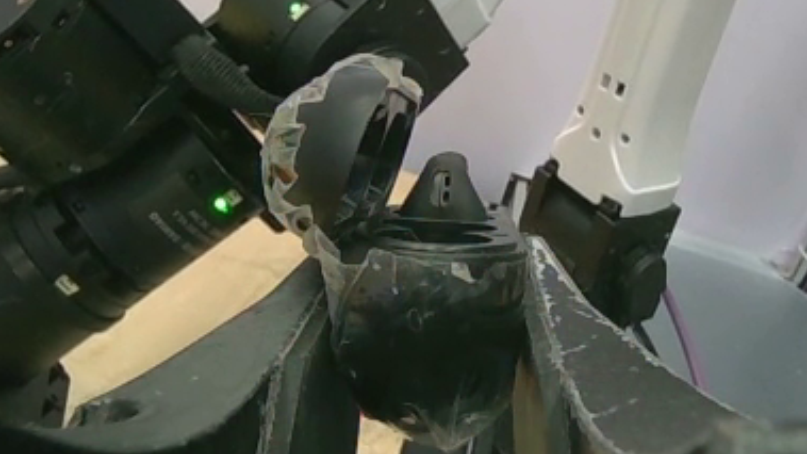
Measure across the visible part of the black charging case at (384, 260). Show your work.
Actual span ≈ 2.4 cm
Edges: (324, 289), (484, 213)
Apparent span = √((484 − 324)² + (289 − 213)²) = 177 px
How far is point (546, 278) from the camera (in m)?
0.118
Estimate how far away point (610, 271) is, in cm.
46.7
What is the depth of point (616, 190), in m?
0.453
